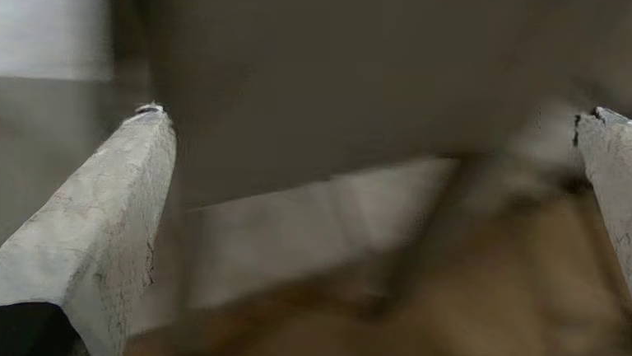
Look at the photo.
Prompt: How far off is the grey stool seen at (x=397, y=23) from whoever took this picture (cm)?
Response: Looking through the camera, the grey stool seen at (x=397, y=23) is about 31.0 cm away.

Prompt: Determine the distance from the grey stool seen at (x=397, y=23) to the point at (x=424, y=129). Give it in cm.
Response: A straight line from the grey stool seen at (x=397, y=23) to the point at (x=424, y=129) would be 14.3 cm long.

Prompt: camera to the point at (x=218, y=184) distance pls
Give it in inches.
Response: The distance from the camera to the point at (x=218, y=184) is 15.4 in.

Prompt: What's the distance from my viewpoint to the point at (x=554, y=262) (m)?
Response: The estimated depth of the point at (x=554, y=262) from the camera is 1.136 m.

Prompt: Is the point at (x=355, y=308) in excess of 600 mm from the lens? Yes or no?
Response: yes

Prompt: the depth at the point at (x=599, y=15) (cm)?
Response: The point at (x=599, y=15) lies at roughly 38.6 cm from the camera.

